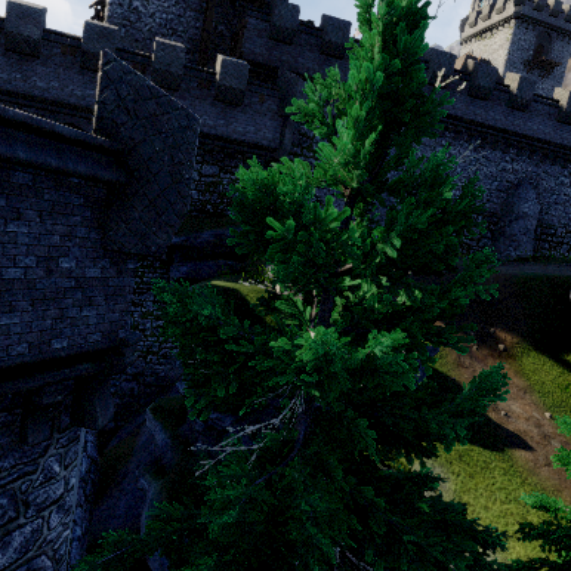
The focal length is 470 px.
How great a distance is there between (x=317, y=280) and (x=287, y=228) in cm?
125

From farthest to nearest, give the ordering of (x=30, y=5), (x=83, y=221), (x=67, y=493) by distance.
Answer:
(x=30, y=5), (x=67, y=493), (x=83, y=221)

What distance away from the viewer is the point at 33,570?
6.25 m

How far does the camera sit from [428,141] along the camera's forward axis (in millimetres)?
30667

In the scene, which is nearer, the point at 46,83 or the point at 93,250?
the point at 93,250

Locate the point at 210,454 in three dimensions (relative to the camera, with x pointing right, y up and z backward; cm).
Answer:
(-246, -552, -1497)

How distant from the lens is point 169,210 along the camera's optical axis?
5.89 metres

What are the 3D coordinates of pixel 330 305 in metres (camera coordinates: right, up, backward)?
(0.58, -0.28, -6.44)

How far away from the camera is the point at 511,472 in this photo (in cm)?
1269

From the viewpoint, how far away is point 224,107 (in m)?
22.9

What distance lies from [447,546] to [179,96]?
70.0ft

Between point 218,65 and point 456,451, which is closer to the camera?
point 456,451

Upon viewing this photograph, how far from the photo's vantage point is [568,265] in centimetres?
2826

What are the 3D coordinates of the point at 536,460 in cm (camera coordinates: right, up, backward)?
(675, -480, -1336)

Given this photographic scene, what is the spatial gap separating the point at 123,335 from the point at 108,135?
2.60 m

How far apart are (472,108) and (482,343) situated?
17.6 meters

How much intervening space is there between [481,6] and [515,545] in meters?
84.4

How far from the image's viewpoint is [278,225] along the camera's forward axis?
501 cm

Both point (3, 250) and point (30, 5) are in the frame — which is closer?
point (3, 250)

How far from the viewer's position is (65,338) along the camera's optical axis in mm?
5435

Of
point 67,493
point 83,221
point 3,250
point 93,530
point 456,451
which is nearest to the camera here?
point 3,250

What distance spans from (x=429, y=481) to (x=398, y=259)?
439cm

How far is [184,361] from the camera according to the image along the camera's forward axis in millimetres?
7045
